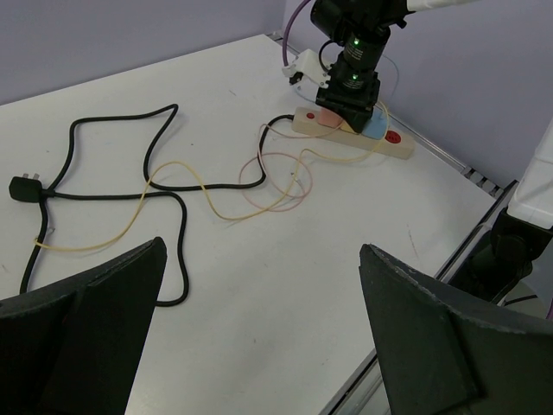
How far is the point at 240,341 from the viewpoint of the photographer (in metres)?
0.420

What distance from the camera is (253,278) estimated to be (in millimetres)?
474

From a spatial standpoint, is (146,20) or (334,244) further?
(146,20)

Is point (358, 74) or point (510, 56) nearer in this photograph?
point (358, 74)

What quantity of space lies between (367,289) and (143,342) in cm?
8.9

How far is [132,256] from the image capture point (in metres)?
0.120

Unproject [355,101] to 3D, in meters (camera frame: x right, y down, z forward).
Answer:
(0.133, -0.180, 0.561)

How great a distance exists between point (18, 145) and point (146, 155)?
0.199 meters

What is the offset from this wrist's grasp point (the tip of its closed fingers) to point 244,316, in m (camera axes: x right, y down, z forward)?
(-0.034, 0.122, 0.290)

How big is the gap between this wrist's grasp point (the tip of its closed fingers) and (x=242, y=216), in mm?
388

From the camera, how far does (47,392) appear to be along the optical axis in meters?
0.073

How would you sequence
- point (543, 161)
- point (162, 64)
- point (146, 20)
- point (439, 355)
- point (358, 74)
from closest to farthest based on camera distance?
1. point (439, 355)
2. point (543, 161)
3. point (358, 74)
4. point (146, 20)
5. point (162, 64)

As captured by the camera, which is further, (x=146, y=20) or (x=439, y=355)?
(x=146, y=20)

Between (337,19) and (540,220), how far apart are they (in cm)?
38.0

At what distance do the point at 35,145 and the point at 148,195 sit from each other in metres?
0.211

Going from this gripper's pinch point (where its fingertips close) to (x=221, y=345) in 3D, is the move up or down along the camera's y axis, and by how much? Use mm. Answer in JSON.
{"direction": "down", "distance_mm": 149}

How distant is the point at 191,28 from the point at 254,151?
352 mm

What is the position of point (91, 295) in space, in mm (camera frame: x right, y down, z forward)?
(-49, 23, 89)

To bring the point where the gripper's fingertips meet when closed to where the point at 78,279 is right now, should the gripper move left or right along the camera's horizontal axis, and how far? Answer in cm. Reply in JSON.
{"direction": "left", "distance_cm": 5.1}

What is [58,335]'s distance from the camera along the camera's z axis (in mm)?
76

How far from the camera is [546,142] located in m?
0.373

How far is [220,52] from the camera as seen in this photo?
2.657ft

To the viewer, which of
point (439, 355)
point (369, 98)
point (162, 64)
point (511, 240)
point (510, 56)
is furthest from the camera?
point (162, 64)

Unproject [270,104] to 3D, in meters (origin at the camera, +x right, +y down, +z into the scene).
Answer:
(-0.011, -0.225, 0.722)

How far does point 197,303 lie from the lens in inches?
17.24

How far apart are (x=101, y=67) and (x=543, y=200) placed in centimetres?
76.4

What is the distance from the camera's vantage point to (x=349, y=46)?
0.492 metres
